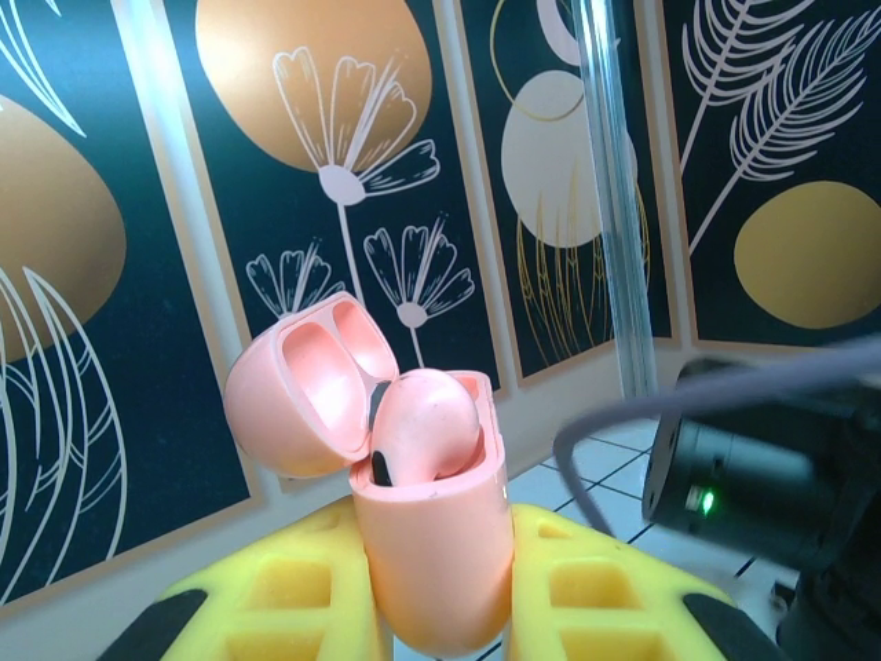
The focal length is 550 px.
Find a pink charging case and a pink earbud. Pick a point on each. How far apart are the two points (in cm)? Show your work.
Pink charging case: pixel (438, 537), depth ≈ 6.6 cm
Pink earbud: pixel (427, 423), depth ≈ 7.1 cm
Gap across the image ≈ 1.3 cm
Depth gap = 7.1 - 6.6 = 0.5 cm
Straight-line distance = √(gap across the image² + depth gap²) = √(1.3² + 0.5²) = 1.4 cm
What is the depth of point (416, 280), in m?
0.663
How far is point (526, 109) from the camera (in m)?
0.747
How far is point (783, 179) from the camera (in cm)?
66.0
